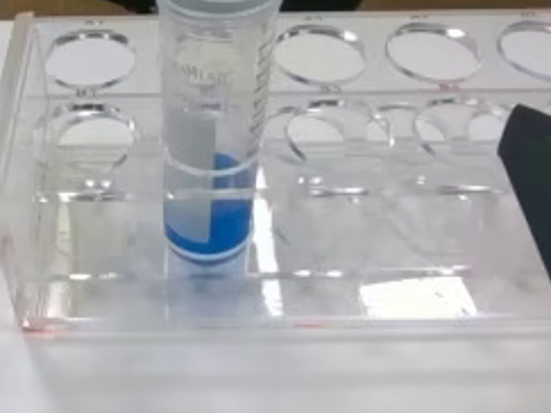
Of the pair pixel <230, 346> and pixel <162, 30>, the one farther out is pixel <230, 346>.
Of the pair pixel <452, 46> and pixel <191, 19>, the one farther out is pixel <452, 46>.
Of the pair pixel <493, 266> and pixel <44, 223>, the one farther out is pixel <493, 266>.
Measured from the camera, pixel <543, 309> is 25.8cm away.
